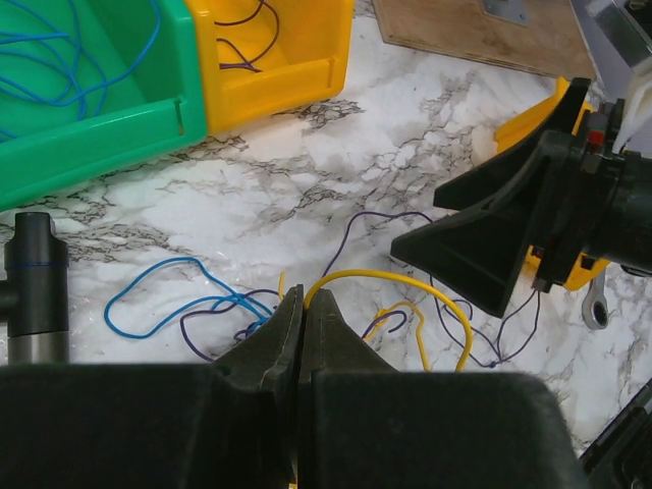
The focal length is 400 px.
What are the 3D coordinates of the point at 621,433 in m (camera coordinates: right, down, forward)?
(0.327, 0.205, 0.440)

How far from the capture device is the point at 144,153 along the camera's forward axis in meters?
0.214

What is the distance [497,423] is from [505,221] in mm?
193

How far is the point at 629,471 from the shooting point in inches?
16.47

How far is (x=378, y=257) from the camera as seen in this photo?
0.321 m

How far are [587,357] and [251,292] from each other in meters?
0.397

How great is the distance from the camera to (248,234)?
0.268 meters

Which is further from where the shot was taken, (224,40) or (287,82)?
(224,40)

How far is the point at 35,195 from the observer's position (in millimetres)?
183

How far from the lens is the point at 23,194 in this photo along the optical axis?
17.8cm

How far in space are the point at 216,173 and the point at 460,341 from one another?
0.244 meters

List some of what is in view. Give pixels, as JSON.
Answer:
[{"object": "yellow wire", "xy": [409, 280]}]

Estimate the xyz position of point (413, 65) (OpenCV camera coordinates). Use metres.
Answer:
(0.086, -0.188, 0.406)

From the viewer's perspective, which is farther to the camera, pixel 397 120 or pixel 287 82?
pixel 397 120

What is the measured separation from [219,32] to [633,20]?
0.821 ft

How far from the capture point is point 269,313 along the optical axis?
0.861 ft

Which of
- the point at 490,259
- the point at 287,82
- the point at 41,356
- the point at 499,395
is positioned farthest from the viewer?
the point at 287,82

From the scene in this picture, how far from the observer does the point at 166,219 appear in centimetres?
24.3
